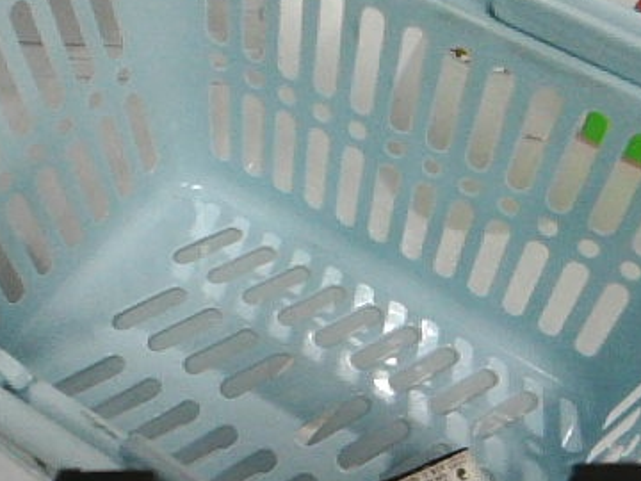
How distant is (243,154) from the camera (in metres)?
0.452

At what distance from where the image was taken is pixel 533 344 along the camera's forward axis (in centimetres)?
41.9

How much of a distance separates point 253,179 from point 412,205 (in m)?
0.096

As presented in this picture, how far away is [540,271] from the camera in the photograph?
394mm

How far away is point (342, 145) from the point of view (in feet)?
1.330

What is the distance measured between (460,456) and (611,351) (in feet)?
0.320

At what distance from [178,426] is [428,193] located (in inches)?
6.13

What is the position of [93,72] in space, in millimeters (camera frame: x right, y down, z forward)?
(-98, -72, 389)

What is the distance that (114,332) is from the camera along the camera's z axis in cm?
42.7

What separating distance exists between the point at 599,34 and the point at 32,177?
238 mm

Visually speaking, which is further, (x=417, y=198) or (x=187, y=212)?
(x=187, y=212)

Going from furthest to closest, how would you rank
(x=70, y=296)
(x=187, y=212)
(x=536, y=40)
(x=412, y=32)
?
1. (x=187, y=212)
2. (x=70, y=296)
3. (x=412, y=32)
4. (x=536, y=40)

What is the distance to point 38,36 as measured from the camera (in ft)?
1.162

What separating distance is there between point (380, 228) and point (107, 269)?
0.139 m

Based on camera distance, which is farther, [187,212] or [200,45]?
[187,212]

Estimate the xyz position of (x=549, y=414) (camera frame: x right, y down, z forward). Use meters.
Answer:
(0.109, 0.083, 0.411)

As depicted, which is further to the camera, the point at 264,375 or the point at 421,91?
the point at 264,375

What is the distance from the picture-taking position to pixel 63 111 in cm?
38.5

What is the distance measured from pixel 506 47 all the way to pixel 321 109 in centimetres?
10.3

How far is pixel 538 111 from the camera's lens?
333mm

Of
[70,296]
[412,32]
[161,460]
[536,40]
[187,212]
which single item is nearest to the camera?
[161,460]

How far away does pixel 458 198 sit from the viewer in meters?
0.385

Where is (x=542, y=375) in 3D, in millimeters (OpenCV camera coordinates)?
(108, 65, 420)
